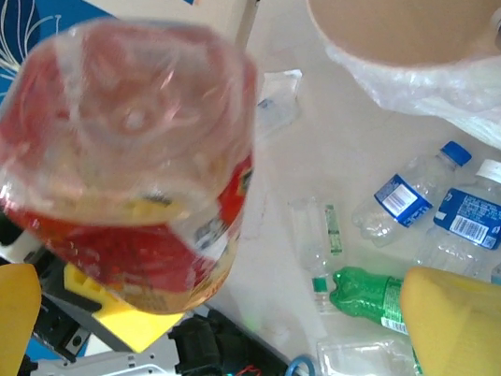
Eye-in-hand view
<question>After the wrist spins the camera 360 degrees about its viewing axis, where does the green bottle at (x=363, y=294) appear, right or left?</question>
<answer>right</answer>
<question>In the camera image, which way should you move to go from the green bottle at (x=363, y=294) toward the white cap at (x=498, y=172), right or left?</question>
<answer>right</answer>
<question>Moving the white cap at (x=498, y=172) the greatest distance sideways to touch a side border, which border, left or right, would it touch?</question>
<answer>left</answer>
